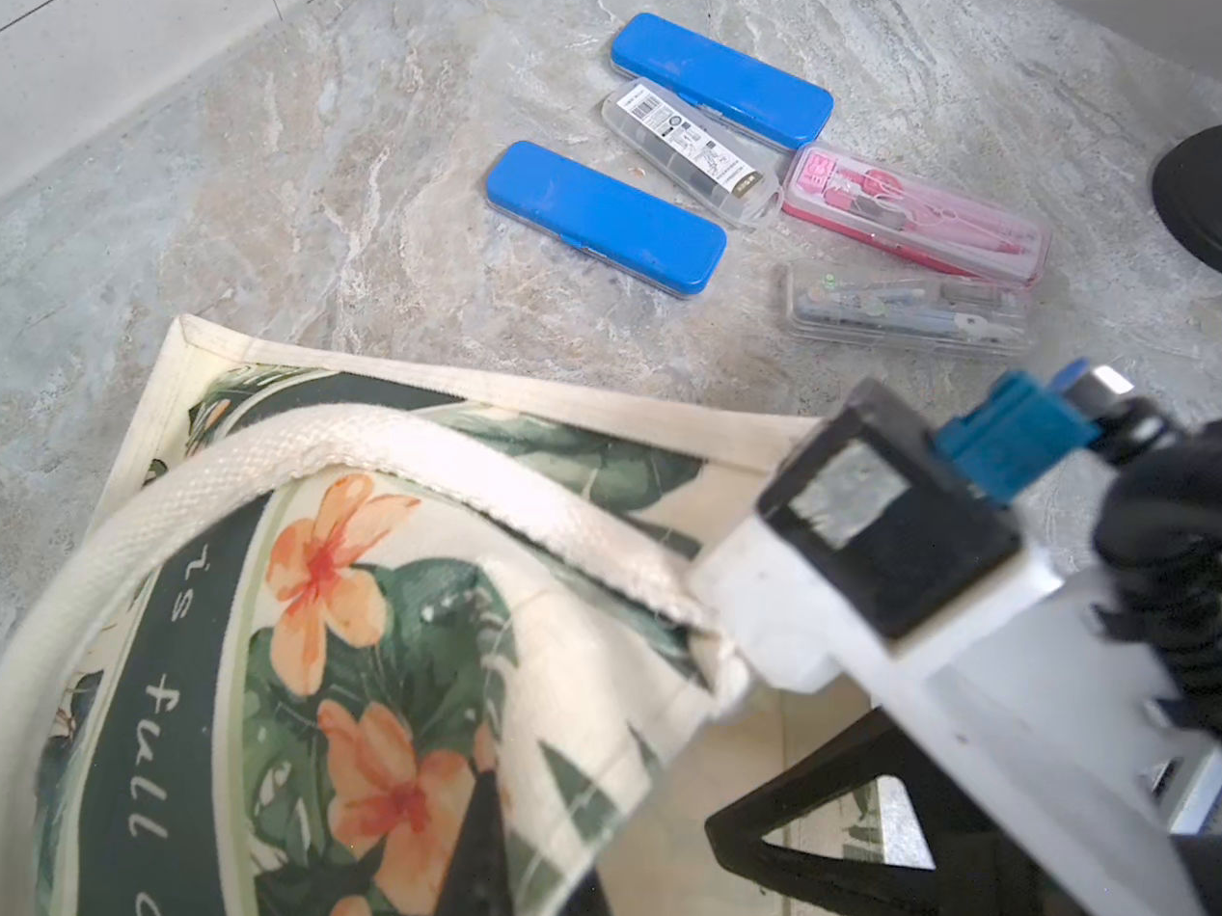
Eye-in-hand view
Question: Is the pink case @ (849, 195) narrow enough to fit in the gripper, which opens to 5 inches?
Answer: Yes.

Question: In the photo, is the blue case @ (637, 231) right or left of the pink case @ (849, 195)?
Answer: Left.

